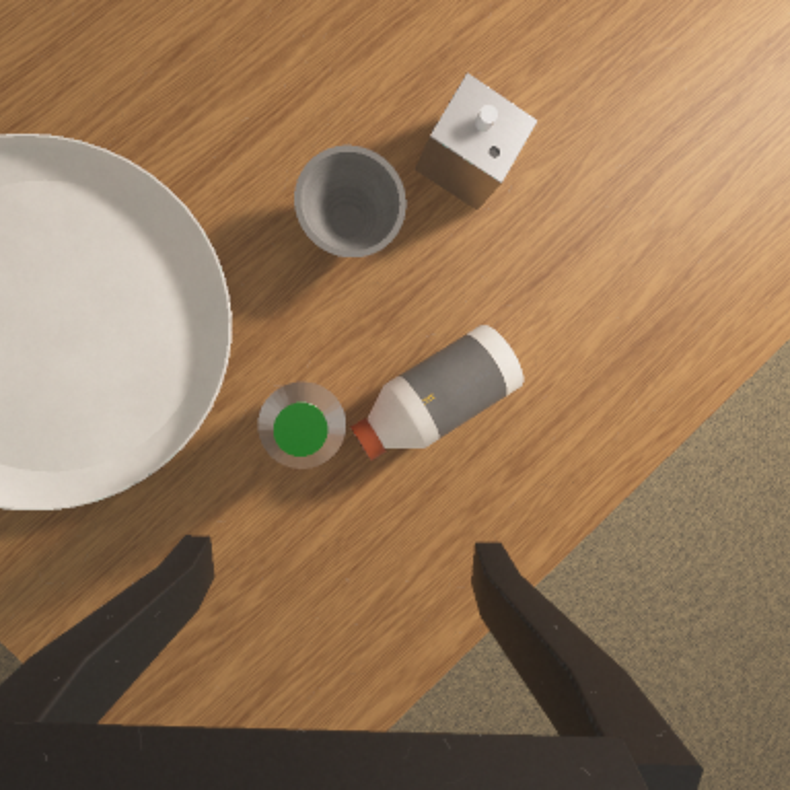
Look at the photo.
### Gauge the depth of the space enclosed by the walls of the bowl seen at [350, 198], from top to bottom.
41 millimetres

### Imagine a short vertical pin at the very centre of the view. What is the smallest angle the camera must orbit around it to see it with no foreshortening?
80 degrees

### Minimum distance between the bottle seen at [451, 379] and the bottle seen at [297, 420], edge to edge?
7 millimetres

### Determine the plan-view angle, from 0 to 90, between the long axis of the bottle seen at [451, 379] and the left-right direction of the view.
32 degrees

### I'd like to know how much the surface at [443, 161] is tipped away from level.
90 degrees

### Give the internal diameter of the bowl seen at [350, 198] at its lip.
71 millimetres

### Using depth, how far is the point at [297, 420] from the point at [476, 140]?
242 millimetres

